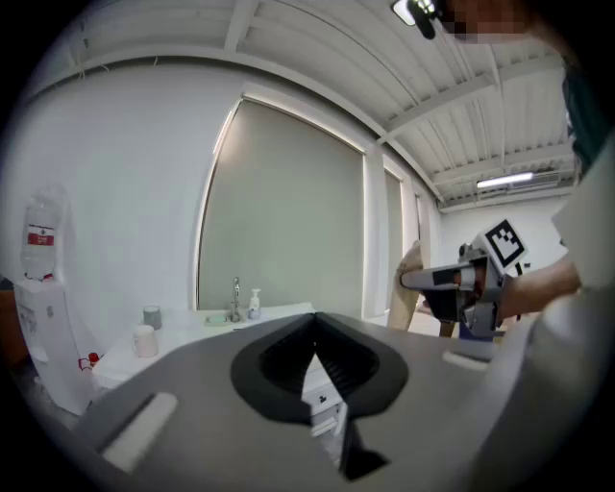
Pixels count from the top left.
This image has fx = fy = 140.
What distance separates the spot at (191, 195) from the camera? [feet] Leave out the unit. 2.1
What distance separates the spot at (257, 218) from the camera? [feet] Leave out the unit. 3.2
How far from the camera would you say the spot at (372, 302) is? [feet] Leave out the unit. 4.7
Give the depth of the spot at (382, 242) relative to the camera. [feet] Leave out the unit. 4.9
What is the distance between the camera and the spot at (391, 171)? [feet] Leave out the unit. 6.6
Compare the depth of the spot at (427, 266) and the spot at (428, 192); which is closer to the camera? spot at (427, 266)
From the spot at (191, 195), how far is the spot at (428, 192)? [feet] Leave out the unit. 13.1
